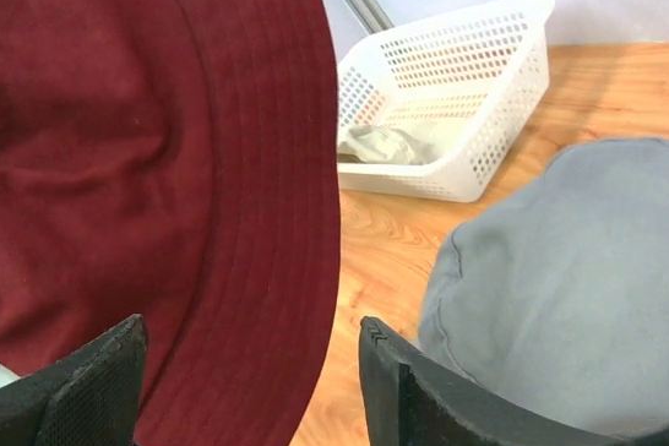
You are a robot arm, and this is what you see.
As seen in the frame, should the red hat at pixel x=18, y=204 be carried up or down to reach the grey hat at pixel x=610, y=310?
down
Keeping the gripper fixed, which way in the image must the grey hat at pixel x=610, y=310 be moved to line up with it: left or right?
left
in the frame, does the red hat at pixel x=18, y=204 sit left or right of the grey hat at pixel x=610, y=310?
left
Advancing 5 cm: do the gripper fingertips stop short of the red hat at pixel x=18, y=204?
no
